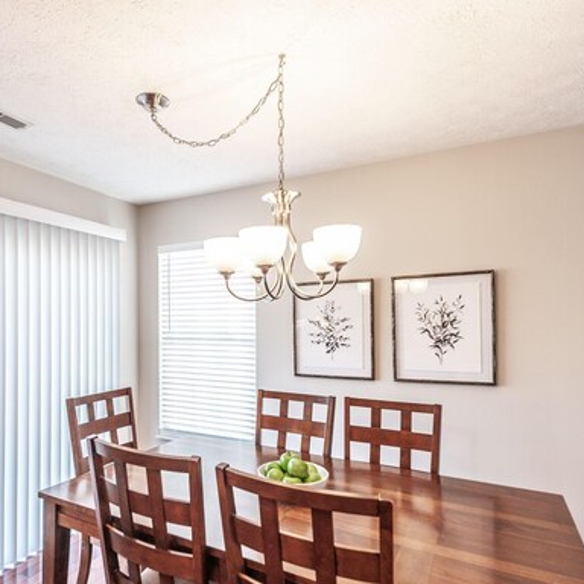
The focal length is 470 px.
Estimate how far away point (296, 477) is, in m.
2.009
